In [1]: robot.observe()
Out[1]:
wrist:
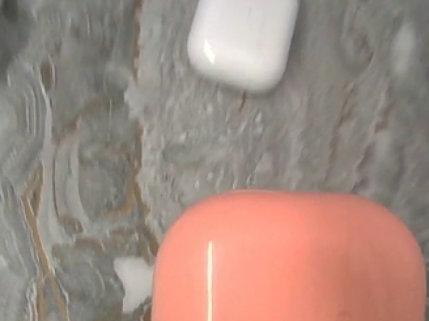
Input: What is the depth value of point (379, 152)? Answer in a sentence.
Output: Point (379, 152) is at a depth of 0.244 metres.
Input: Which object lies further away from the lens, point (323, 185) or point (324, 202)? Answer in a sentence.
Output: Of the two, point (323, 185) and point (324, 202), the farther is point (323, 185).
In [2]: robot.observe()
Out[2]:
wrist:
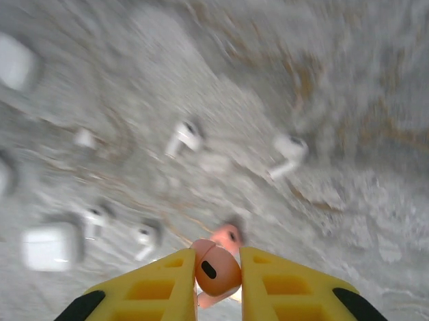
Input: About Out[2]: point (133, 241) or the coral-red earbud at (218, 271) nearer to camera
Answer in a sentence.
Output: Of point (133, 241) and the coral-red earbud at (218, 271), nearest the camera position is the coral-red earbud at (218, 271).
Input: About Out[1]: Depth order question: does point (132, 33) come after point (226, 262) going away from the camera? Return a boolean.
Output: true
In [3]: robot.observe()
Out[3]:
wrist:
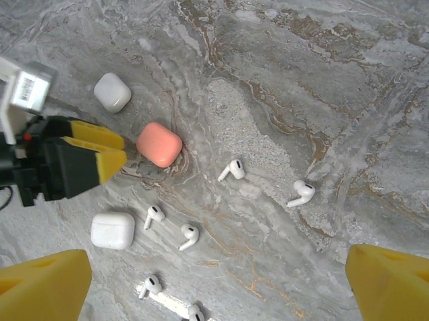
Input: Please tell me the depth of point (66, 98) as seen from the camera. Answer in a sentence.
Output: Point (66, 98) sits 0.426 metres from the camera.
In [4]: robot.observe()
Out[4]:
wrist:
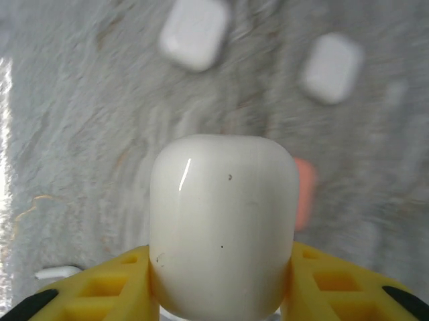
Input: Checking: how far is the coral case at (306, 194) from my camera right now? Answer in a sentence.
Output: The coral case at (306, 194) lies at roughly 0.208 metres from the camera.
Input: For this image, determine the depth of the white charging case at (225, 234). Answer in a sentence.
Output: Along the camera's viewing axis, the white charging case at (225, 234) is 0.071 metres out.
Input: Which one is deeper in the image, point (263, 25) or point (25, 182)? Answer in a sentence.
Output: Measured from the camera, the farther of point (25, 182) and point (263, 25) is point (263, 25).
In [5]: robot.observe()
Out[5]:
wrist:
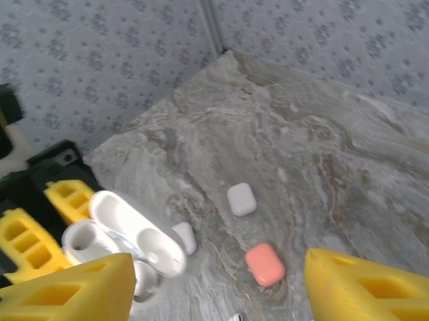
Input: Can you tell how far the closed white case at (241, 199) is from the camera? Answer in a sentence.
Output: The estimated depth of the closed white case at (241, 199) from the camera is 0.482 metres.
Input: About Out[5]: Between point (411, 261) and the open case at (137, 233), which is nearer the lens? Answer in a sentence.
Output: The open case at (137, 233) and point (411, 261) differ in depth, and the closer of them is the open case at (137, 233).
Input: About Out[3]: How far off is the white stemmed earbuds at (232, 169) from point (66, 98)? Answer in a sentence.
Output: The segment joining point (66, 98) and the white stemmed earbuds at (232, 169) has a length of 0.316 metres.
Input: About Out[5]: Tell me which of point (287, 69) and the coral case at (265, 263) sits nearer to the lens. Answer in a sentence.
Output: Depth-wise, of point (287, 69) and the coral case at (265, 263), the nearer is the coral case at (265, 263).
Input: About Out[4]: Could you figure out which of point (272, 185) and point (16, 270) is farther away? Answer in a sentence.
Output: Seen from the camera, of point (272, 185) and point (16, 270) the further one is point (16, 270).
